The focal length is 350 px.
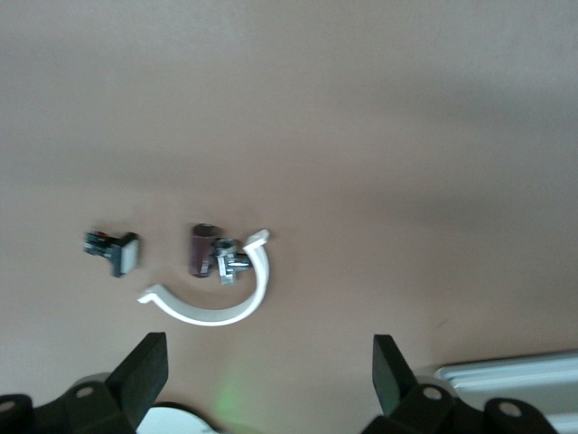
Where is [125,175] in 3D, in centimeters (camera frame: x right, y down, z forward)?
(-19.1, -5.2, 40.0)

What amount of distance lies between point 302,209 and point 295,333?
0.192 metres

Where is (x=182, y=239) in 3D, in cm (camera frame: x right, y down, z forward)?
(-13.5, 2.3, 43.4)

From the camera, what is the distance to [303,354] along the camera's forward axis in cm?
51.0

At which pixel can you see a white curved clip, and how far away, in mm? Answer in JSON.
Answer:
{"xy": [217, 318], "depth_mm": 469}

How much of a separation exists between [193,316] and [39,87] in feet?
1.040

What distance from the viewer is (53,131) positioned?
0.382 m

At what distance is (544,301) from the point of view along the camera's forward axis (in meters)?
0.444

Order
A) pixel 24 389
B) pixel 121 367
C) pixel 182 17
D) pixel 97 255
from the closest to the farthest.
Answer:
pixel 121 367 → pixel 182 17 → pixel 97 255 → pixel 24 389

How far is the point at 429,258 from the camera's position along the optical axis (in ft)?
1.390

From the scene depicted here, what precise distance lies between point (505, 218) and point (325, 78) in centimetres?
25.5

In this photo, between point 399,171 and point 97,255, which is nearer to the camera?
point 399,171

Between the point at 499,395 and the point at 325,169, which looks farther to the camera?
the point at 499,395

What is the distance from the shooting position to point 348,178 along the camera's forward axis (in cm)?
38.4

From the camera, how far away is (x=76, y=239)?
0.445 meters

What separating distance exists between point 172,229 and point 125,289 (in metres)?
0.127

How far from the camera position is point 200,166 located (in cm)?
38.9

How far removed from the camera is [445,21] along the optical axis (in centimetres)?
31.0
